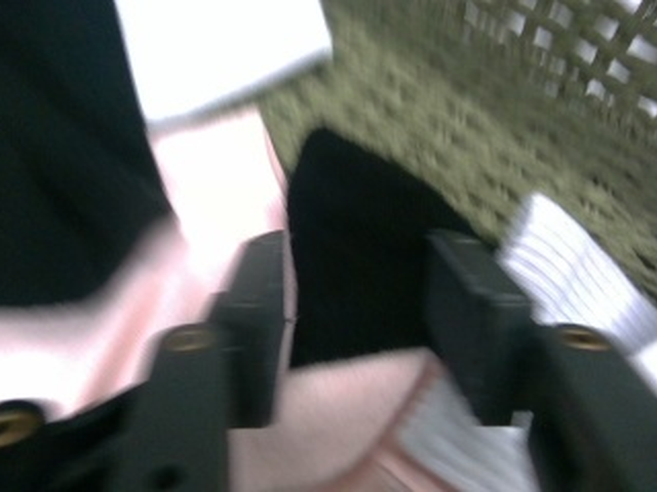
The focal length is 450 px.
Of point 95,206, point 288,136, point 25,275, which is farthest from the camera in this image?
point 288,136

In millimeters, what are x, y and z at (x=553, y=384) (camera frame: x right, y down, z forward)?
(33, 20, 65)

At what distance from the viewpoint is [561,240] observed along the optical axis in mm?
132

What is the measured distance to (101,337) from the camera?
0.097 meters

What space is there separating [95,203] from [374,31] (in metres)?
0.104

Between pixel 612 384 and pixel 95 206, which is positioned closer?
pixel 612 384

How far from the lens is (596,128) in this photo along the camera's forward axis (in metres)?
0.144

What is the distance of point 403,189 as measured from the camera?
119 mm

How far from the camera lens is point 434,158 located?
0.454ft

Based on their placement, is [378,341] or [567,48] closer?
[378,341]

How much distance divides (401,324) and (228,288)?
0.138ft

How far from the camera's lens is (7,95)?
11.9 cm

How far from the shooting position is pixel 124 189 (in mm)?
119

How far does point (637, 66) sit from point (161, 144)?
140mm

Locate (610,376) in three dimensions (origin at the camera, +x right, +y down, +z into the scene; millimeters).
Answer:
(39, 18, 62)

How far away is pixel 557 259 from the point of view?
0.130m

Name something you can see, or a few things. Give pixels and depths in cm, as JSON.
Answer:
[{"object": "smaller black sock", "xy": [356, 234], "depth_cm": 10.9}, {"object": "pink sock", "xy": [220, 195], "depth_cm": 12.5}, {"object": "ribbed white sock", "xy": [569, 269], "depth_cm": 13.0}]

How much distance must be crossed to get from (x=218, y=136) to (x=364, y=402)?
85mm
